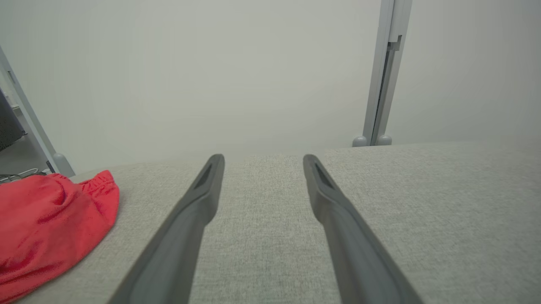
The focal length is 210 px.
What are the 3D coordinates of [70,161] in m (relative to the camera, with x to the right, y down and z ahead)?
(-0.670, 0.047, 0.662)

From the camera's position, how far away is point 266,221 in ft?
0.616

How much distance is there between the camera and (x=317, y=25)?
469 mm

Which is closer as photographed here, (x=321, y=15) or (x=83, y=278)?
(x=83, y=278)

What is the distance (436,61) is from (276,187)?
1.804 feet

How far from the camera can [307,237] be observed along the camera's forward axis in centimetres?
16.8

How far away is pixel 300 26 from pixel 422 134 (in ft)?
1.518

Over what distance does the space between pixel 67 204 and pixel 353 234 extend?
0.769 feet

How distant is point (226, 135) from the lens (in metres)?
0.604

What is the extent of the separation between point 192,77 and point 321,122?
0.361m

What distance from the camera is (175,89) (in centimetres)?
54.2

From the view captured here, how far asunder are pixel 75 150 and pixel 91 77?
0.272 m

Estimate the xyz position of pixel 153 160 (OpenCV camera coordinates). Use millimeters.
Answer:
(-371, 40, 647)

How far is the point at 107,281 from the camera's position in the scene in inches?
5.83

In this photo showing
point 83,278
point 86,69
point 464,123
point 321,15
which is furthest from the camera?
point 464,123

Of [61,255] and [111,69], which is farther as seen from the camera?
[111,69]

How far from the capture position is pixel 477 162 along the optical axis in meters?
0.249

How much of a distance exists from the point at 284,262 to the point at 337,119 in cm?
48.7

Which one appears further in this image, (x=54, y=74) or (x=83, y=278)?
(x=54, y=74)

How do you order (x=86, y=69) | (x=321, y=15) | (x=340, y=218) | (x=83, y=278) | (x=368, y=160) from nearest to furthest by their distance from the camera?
(x=340, y=218) → (x=83, y=278) → (x=368, y=160) → (x=321, y=15) → (x=86, y=69)

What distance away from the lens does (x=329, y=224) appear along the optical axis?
0.232ft

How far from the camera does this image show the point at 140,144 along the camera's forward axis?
0.623 metres

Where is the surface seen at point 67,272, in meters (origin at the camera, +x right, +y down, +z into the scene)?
(-0.164, 0.101, 0.156)
